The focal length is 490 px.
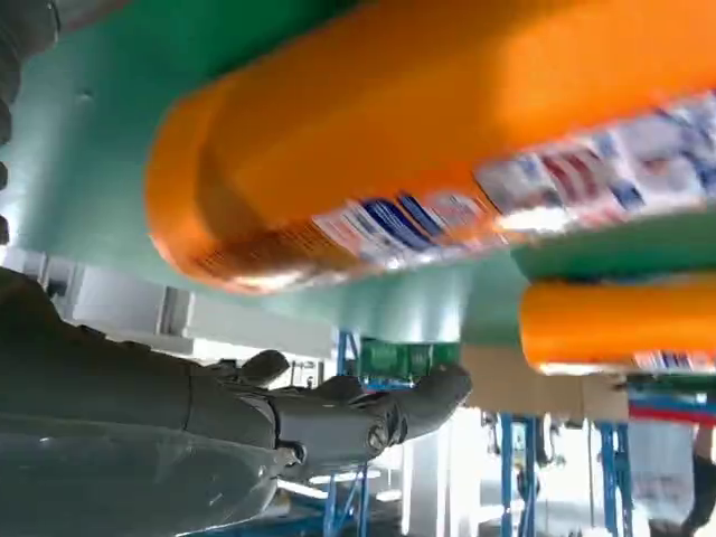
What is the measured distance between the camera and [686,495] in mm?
2211

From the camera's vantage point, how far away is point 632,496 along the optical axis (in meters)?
2.317

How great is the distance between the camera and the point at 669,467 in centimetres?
226.8

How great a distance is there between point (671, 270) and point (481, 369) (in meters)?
0.517

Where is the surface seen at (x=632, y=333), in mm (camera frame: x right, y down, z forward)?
(198, 47, 354)

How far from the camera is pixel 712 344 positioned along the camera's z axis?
33.1 cm

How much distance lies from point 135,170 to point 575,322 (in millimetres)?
324

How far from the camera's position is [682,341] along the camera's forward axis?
1.114ft

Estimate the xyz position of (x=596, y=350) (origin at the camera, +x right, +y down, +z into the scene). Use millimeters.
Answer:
(181, 63, 373)

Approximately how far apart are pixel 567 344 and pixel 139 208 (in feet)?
1.079

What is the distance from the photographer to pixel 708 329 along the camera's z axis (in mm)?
327

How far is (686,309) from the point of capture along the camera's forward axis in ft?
1.099

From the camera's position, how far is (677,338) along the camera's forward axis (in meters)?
0.340

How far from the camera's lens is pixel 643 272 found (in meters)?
0.371

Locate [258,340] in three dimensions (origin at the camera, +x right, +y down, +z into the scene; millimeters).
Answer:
(-282, 205, 1365)

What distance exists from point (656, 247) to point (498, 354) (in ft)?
1.791
